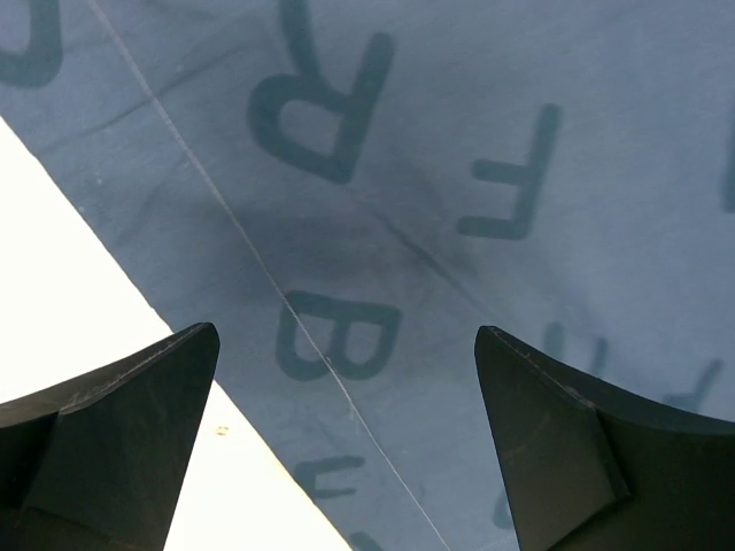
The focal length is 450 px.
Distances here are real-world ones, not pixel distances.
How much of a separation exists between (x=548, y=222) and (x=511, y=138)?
0.042 meters

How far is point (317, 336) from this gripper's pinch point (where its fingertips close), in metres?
0.059

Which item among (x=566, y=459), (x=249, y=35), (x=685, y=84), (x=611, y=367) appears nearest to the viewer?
(x=566, y=459)

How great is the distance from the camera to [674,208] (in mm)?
202

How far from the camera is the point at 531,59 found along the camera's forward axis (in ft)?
0.553

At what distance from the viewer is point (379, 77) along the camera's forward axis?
0.164 metres

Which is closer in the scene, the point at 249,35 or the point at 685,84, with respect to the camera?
the point at 249,35

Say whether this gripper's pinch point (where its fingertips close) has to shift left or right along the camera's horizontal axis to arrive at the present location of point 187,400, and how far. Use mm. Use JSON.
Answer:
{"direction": "left", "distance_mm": 44}

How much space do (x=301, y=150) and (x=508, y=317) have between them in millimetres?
122

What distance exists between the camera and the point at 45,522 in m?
0.071

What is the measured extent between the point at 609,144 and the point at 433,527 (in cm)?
23.2

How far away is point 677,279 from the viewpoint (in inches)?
8.57

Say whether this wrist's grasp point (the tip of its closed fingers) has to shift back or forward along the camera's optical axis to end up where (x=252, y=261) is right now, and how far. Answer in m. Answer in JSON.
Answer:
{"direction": "forward", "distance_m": 0.037}

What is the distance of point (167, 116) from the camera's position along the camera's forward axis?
160 mm

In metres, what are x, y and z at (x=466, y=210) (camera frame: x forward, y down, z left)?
(0.189, -0.030, -0.044)

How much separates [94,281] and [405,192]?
133mm

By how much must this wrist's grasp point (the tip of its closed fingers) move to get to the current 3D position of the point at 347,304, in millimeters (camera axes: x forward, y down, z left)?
(51, -7, 1)

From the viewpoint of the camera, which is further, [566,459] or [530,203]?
[530,203]

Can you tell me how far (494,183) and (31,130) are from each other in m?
0.174

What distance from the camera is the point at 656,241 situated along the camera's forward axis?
20.8 centimetres

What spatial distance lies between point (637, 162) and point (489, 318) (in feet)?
0.303

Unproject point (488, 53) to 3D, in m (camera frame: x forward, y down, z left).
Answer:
(0.166, -0.085, -0.047)

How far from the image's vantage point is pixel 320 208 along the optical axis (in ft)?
0.593

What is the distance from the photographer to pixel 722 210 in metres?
0.205

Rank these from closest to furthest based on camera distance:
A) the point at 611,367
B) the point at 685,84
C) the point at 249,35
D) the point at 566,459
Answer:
the point at 566,459
the point at 249,35
the point at 685,84
the point at 611,367

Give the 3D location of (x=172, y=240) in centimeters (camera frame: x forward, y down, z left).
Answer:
(17.9, -1.7, 7.6)

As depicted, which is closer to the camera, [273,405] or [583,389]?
[583,389]
